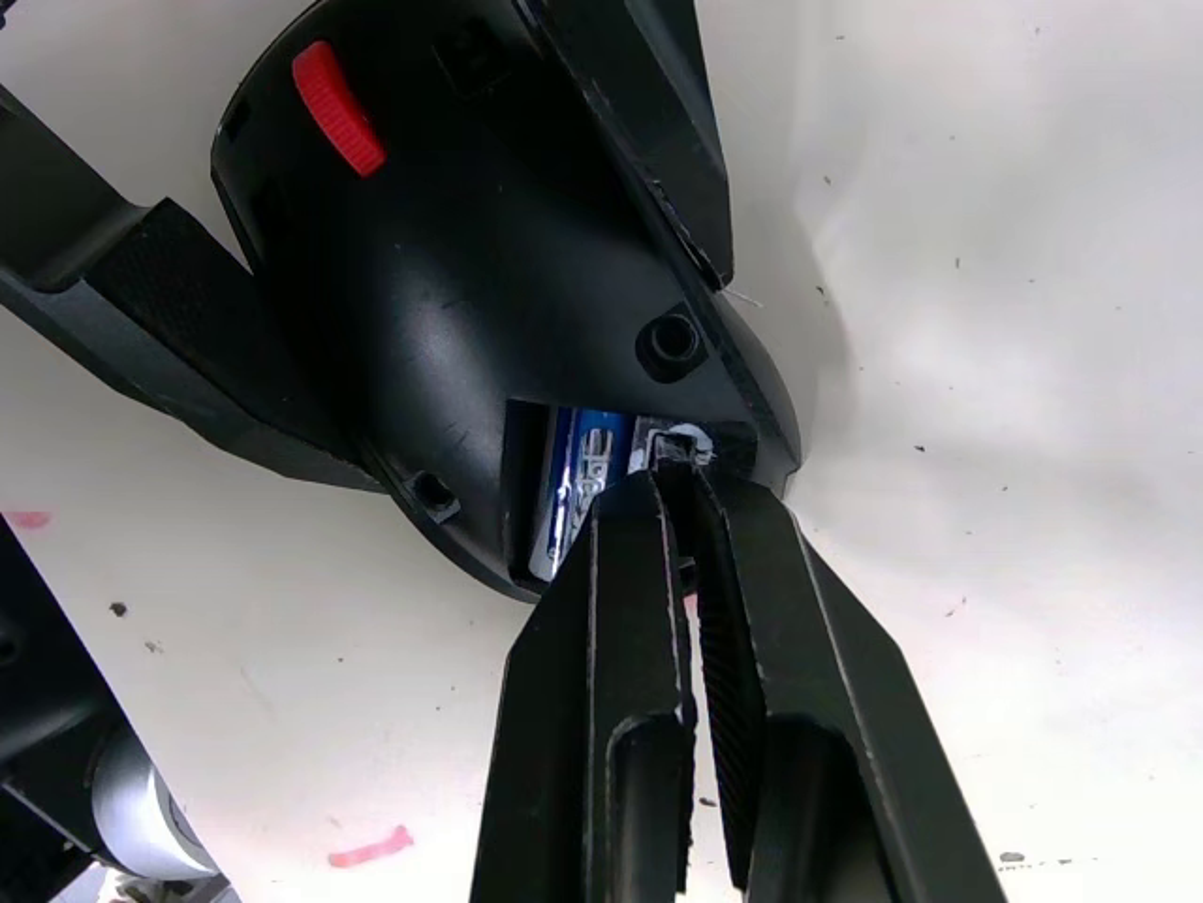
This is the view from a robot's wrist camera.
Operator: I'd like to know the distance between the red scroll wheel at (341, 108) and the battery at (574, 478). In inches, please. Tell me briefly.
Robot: Roughly 2.4 inches.
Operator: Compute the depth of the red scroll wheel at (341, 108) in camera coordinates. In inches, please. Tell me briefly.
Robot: Around 3.9 inches.
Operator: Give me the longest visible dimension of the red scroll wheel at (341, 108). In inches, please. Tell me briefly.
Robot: Best guess, 0.7 inches.
